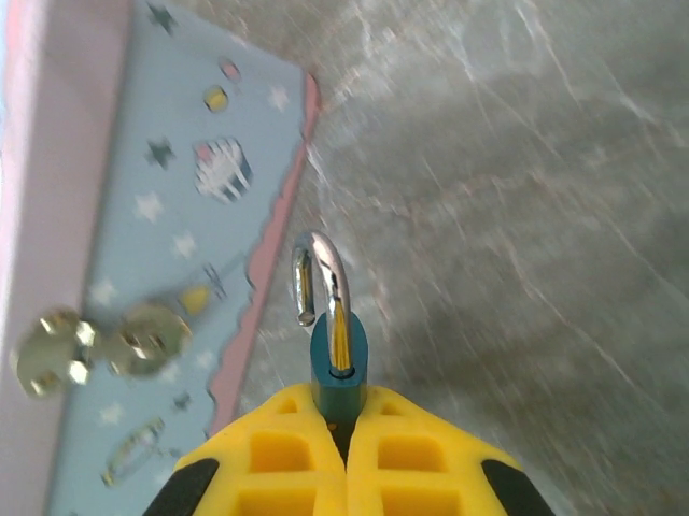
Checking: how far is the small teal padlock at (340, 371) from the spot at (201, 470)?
That's roughly 2.8 cm.
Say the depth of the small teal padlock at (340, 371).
It's about 7.7 cm away.
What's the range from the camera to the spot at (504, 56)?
Roughly 9.6 cm from the viewpoint.
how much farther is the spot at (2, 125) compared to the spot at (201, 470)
Looks like 2.2 cm.
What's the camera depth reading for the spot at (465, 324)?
The spot at (465, 324) sits about 10.1 cm away.
